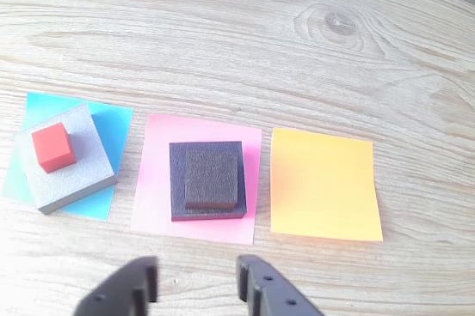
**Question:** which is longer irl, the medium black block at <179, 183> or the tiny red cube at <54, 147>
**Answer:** the medium black block

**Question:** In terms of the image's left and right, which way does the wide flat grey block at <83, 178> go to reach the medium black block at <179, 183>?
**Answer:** right

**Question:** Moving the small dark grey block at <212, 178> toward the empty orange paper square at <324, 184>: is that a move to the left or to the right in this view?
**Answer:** right

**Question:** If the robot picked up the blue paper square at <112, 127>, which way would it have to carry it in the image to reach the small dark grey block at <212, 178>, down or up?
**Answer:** down

